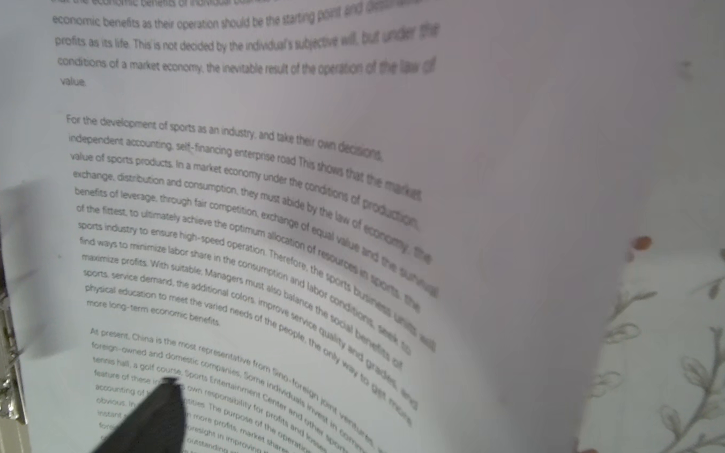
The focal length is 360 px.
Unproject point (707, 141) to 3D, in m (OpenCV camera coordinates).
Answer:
(0.097, -0.023, 0.113)

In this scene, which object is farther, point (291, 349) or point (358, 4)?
point (291, 349)

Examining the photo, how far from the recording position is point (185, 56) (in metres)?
0.113

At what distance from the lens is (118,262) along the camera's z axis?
13.6 cm

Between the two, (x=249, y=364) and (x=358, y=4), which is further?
(x=249, y=364)

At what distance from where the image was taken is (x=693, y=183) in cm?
11.7

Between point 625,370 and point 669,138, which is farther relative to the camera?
point 625,370

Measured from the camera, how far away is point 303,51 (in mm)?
110

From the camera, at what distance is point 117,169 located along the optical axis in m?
0.126

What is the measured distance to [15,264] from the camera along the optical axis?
0.457 feet

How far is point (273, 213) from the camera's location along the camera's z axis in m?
0.126

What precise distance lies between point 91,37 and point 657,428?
23.4 centimetres

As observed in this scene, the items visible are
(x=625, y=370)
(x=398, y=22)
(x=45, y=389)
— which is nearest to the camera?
(x=398, y=22)

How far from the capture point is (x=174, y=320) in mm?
142

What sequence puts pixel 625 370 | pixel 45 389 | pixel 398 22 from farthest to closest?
pixel 45 389 > pixel 625 370 > pixel 398 22

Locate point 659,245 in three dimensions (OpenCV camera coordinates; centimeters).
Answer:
(9.0, 0.5, 12.2)

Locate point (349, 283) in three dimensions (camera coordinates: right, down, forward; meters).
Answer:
(-0.006, 0.019, 0.132)

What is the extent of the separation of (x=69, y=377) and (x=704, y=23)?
25.6cm

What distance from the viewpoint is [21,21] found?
0.113 meters

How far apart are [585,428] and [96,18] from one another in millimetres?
219

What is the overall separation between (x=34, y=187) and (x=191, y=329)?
83mm

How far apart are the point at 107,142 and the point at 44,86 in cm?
3.1

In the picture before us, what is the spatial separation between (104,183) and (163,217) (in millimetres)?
27
